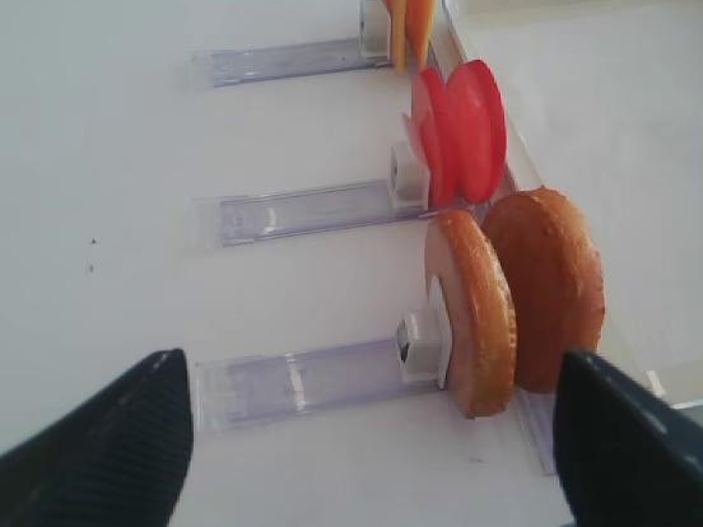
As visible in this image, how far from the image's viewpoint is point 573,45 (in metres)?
0.49

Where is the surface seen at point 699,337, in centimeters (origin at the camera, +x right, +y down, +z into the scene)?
(19.4, 4.1, 34.7)

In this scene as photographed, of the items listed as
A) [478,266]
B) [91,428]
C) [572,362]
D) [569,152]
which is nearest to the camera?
[91,428]

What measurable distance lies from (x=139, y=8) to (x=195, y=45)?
0.242 feet

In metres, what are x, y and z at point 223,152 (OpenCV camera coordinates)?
(-0.089, -0.077, 0.432)

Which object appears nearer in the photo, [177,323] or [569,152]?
[177,323]

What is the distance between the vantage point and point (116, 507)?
0.300 ft

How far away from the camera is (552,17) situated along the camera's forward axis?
507mm

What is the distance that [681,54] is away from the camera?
0.47 m

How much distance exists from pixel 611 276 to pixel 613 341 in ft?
0.14

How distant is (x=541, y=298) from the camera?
0.28 meters

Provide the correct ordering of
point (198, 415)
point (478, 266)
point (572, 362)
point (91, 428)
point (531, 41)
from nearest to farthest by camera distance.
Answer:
point (91, 428) < point (572, 362) < point (478, 266) < point (198, 415) < point (531, 41)

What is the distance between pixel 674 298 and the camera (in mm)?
361

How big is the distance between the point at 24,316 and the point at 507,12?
0.42 meters

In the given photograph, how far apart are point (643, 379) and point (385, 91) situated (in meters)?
0.27

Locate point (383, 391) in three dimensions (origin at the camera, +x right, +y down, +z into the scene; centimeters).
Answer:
(1.7, 6.7, 33.2)

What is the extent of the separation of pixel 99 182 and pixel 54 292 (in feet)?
0.28

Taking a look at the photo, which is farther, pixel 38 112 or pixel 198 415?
pixel 38 112

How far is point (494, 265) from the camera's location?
0.844 feet

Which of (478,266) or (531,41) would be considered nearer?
(478,266)

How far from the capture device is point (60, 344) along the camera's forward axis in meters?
0.35

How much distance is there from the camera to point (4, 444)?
322mm

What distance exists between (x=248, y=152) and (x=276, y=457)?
21.1 centimetres
